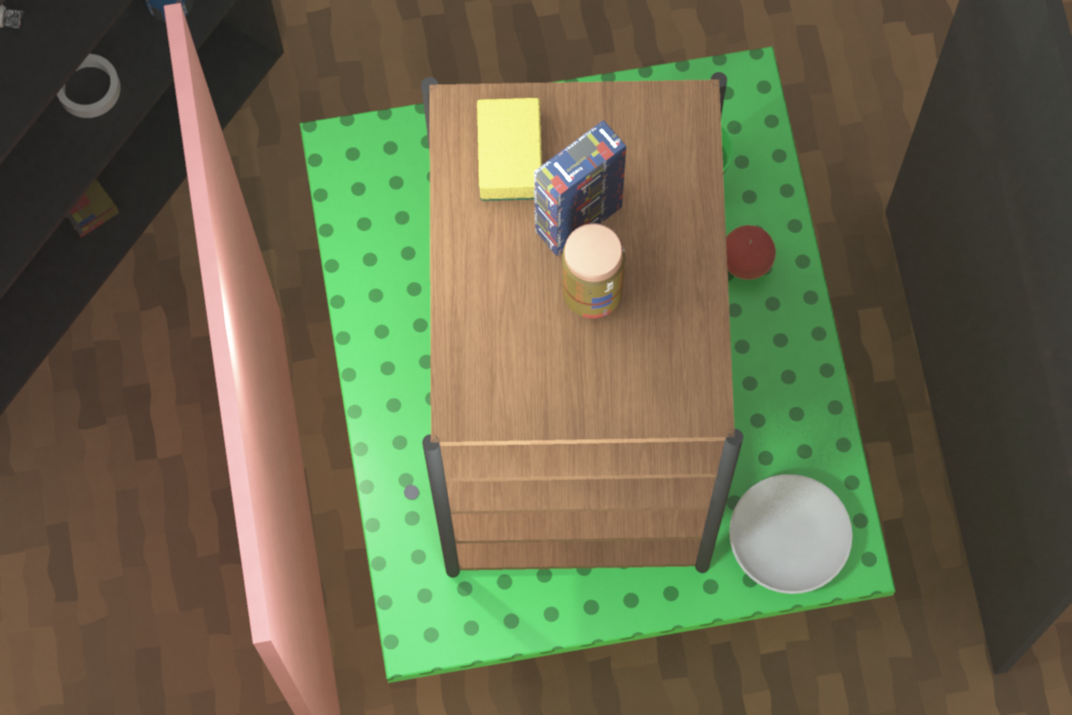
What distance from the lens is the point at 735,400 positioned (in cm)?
318.1

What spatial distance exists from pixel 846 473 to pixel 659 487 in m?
0.407

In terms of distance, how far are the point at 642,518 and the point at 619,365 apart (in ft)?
1.430

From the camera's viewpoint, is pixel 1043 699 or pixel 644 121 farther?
pixel 1043 699

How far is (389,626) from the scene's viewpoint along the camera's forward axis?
3091 millimetres

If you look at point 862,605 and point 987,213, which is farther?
point 862,605

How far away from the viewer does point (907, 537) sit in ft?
12.781

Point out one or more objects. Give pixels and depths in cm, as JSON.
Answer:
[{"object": "bowl", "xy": [791, 533], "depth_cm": 312.1}, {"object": "box", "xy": [579, 186], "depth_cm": 247.7}]

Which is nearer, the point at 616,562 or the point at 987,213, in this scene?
the point at 616,562

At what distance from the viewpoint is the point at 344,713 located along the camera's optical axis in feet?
12.511

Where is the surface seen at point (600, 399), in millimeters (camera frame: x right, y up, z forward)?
(68, -45, 2567)

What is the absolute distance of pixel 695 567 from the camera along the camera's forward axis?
10.191 ft

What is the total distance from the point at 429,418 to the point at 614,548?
0.299m

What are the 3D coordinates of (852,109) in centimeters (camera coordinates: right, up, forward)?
(53.7, 42.0, 412.8)

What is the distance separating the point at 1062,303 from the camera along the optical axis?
3.060m

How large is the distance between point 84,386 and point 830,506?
4.660 feet

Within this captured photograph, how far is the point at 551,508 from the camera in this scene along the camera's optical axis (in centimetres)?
282.7

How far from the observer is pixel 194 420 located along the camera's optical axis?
13.007ft
